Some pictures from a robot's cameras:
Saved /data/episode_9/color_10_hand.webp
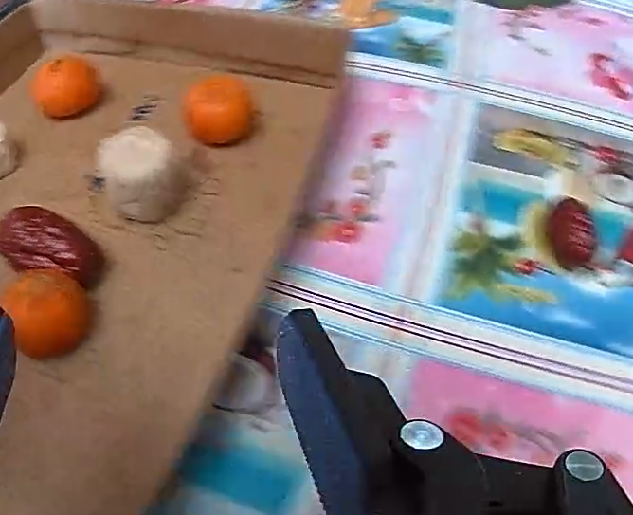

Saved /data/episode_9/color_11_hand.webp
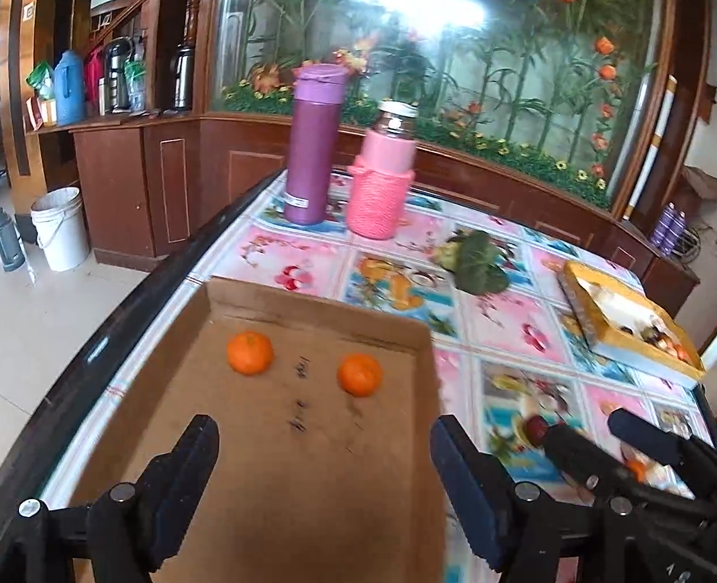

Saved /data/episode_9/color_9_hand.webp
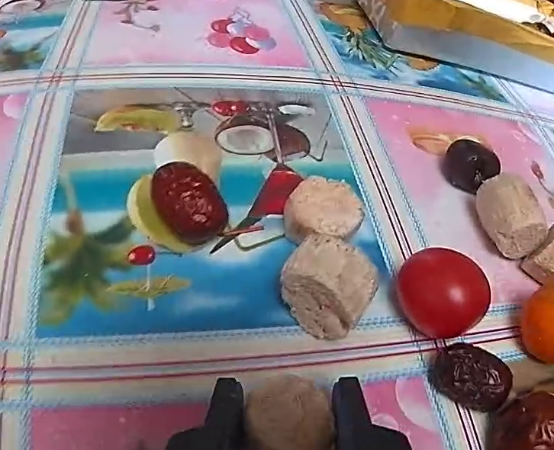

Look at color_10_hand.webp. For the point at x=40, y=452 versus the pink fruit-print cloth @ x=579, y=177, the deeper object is the pink fruit-print cloth @ x=579, y=177.
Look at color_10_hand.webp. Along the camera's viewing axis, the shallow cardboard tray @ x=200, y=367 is 19.7 centimetres out.
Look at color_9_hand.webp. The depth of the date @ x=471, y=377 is 13.1 centimetres.
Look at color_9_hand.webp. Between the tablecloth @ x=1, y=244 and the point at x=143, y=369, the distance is 7.0 centimetres.
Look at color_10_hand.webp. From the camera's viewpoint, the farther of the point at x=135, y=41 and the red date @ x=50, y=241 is the point at x=135, y=41.
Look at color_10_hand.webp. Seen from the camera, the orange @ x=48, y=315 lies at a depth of 17.9 centimetres.
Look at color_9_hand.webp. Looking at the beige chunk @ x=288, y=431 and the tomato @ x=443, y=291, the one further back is the tomato.
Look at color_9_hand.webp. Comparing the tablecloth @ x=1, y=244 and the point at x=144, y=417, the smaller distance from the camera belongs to the point at x=144, y=417.
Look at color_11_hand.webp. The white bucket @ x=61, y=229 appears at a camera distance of 123.7 centimetres.
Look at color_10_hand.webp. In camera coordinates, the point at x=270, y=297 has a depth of 22.0 centimetres.
